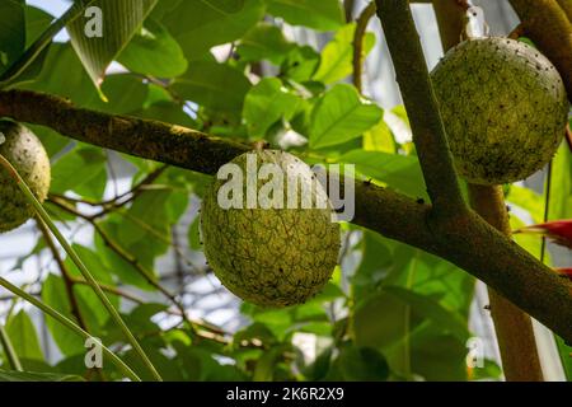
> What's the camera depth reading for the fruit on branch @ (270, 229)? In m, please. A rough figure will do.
1.12 m
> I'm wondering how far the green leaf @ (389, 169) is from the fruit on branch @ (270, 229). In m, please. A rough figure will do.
0.39 m
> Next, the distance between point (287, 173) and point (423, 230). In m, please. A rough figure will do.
0.13 m
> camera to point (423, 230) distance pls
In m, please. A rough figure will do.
1.11 m
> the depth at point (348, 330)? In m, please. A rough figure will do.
1.96 m
